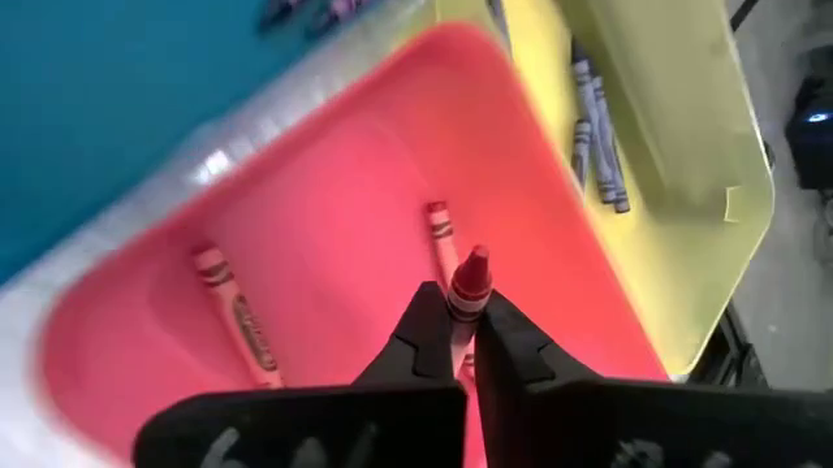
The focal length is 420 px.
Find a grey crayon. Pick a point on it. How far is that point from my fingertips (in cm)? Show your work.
Where the fingertips would meet: pixel (460, 308), depth ≈ 10.9 cm
Grey crayon: pixel (582, 77), depth ≈ 22.1 cm
Forward = object depth − fingertip depth = 22.1 − 10.9 = 11.2 cm
Right of the fingertips ≈ 7.5 cm
Down from the fingertips ≈ -10.3 cm
Straight-line distance = √(forward² + right² + down²) = √(11.2² + 7.5² + (-10.3)²) = 17.0 cm
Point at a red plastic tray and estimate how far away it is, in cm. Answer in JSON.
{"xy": [342, 156], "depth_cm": 15.4}
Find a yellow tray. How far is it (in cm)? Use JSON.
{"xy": [681, 245], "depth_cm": 23.8}
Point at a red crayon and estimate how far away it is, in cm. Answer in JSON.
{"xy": [241, 320], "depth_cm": 13.6}
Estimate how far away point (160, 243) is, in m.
0.126
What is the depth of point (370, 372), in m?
0.064
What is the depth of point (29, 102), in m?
0.113
